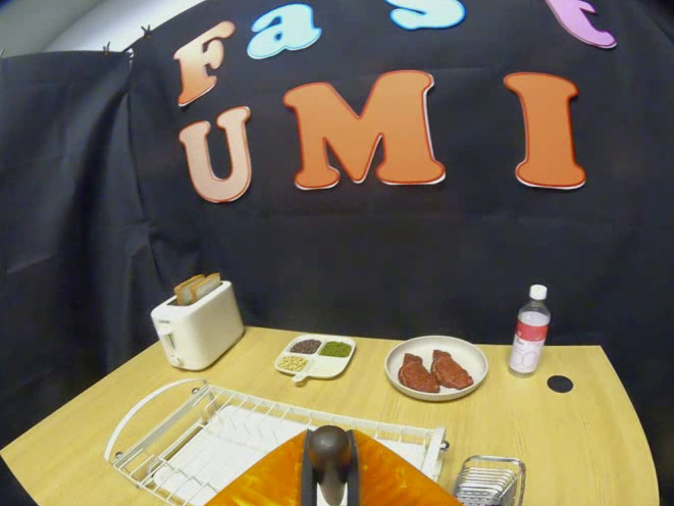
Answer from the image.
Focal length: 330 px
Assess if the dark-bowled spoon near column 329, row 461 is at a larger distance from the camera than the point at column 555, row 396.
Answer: No.
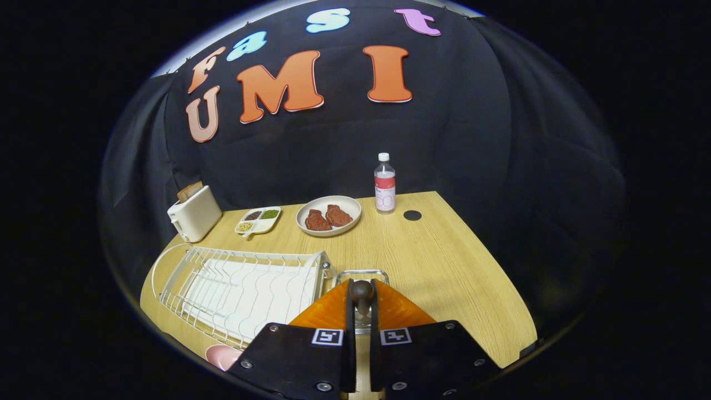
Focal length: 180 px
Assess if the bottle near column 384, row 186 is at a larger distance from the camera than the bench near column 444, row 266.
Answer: Yes.
